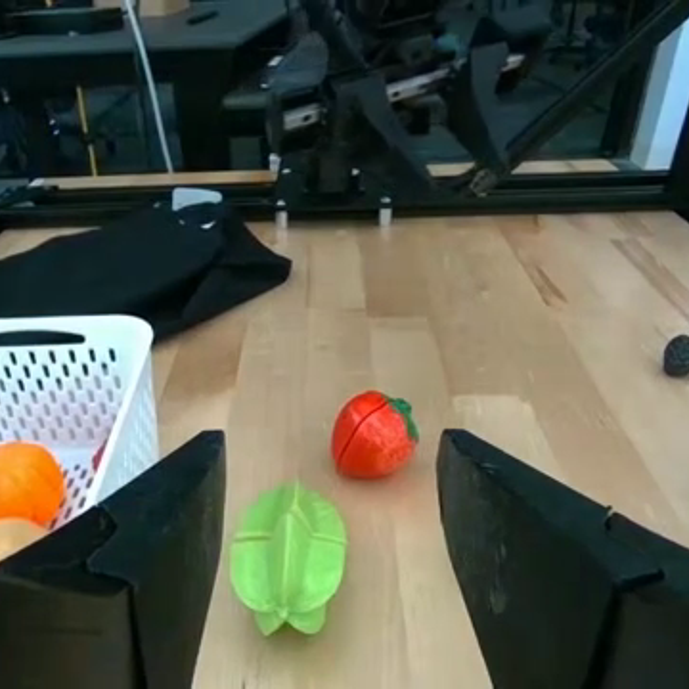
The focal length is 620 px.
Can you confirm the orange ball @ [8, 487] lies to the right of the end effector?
No

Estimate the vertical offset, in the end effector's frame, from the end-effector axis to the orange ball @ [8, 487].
10.6 cm down

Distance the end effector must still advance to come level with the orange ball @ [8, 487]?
15.7 cm

